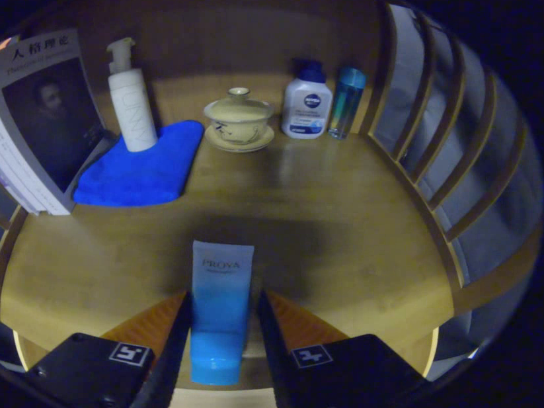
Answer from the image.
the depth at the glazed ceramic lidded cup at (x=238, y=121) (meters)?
0.201 m
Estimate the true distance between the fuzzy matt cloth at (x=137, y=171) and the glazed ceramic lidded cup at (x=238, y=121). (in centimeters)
12.3 cm
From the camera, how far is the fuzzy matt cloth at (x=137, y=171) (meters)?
0.189 m
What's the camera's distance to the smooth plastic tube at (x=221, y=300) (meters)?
0.108 m
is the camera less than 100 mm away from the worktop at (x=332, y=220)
no
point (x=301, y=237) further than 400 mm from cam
no
